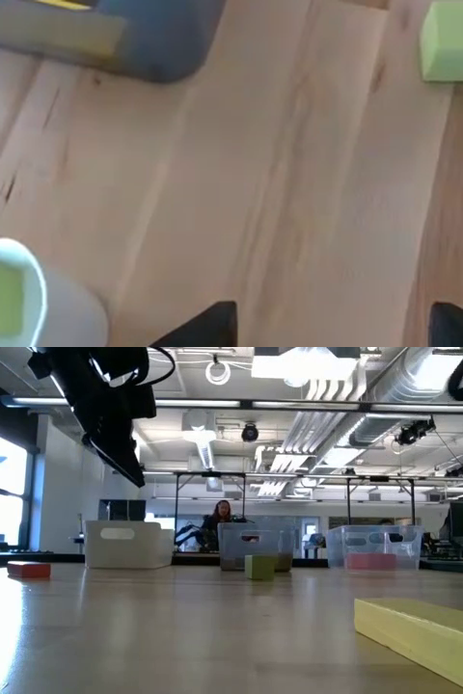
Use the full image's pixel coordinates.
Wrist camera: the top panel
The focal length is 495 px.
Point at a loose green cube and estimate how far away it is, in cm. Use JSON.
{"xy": [460, 40], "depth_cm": 24.3}
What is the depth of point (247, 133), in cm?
26.2
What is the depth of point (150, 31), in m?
0.222
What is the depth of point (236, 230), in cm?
24.9
